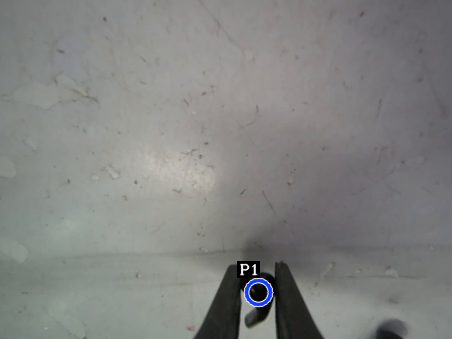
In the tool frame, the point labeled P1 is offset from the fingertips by 0.2 cm to the right, 0.5 cm down and 0.5 cm back.
